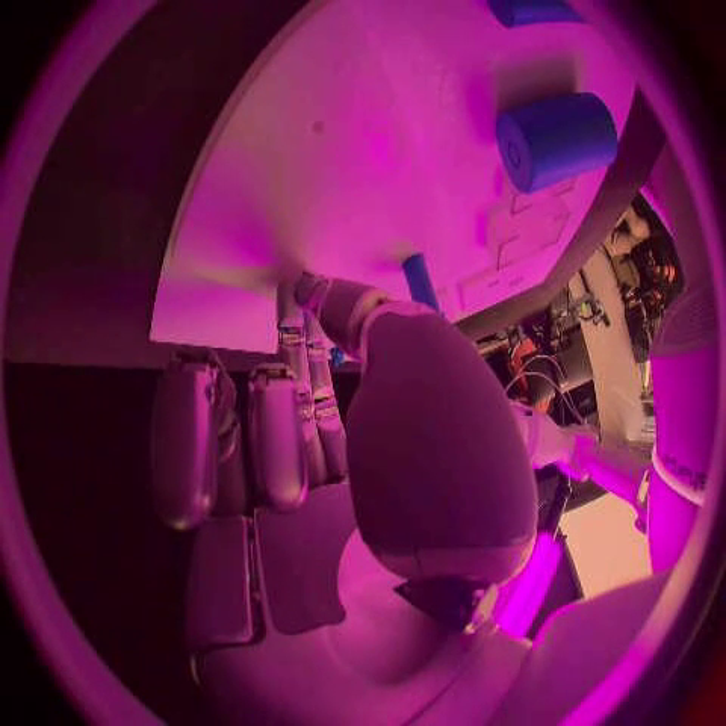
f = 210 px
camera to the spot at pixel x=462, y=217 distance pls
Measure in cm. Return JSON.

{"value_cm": 11.7}

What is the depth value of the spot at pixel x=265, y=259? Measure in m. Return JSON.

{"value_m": 0.108}

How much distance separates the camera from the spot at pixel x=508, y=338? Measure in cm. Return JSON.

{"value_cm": 138.2}

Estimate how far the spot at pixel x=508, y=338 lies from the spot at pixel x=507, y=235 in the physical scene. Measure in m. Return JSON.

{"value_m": 1.676}

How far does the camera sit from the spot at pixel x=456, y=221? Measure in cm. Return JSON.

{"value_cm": 12.0}

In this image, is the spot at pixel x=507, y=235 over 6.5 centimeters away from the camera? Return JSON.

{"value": true}

